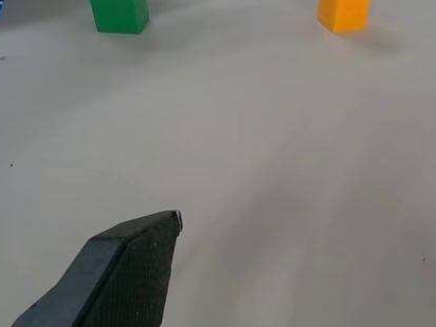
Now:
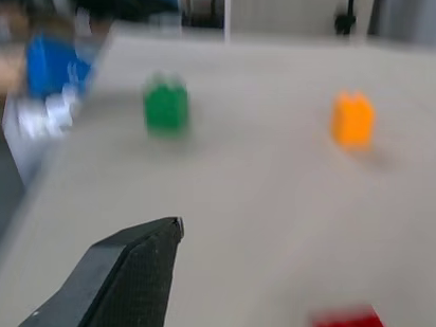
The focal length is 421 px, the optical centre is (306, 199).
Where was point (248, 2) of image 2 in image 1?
out of view
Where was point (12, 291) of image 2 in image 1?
out of view
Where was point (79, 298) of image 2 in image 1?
on the gripper
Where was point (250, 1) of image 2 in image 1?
out of view
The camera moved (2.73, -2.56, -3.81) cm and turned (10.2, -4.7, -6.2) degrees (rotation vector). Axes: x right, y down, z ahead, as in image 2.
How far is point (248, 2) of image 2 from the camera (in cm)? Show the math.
In image 1: out of view, so can't triangulate
Estimated depth ≈ 101.1 cm
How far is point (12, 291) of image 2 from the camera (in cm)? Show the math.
In image 1: out of view, so can't triangulate
Estimated depth ≈ 22.2 cm
